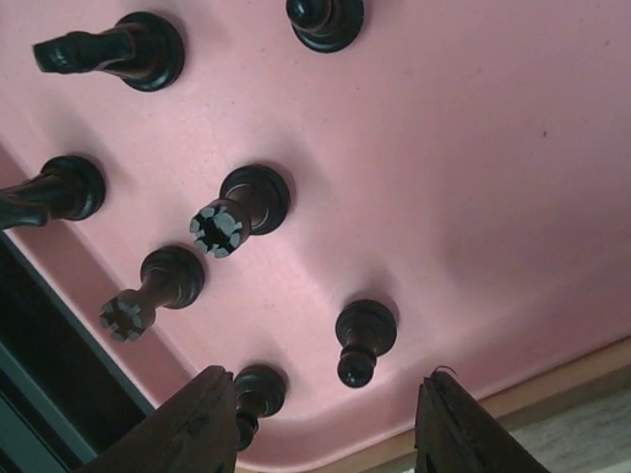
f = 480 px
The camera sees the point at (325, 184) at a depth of 11.6 centimeters.
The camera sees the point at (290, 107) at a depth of 11.2 centimeters.
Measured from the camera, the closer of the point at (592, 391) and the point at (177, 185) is the point at (592, 391).
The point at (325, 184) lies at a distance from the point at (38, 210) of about 6.7 centimeters.
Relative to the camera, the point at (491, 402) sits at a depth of 11.0 centimeters.
